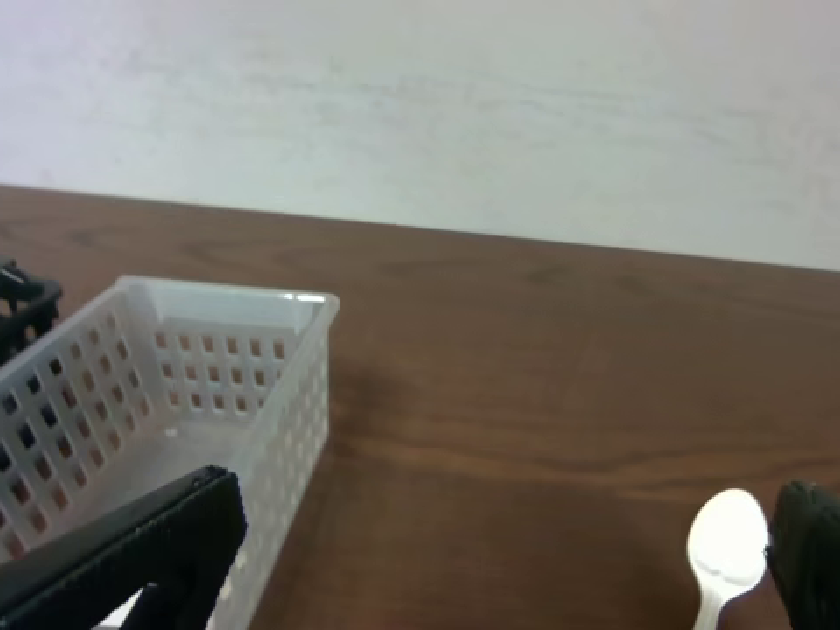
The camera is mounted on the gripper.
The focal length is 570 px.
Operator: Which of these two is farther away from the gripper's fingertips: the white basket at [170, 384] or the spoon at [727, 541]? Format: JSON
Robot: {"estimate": "white basket"}
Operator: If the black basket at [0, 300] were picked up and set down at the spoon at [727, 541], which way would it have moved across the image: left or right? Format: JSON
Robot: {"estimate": "right"}
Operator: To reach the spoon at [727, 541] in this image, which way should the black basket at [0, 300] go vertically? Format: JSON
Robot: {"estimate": "down"}
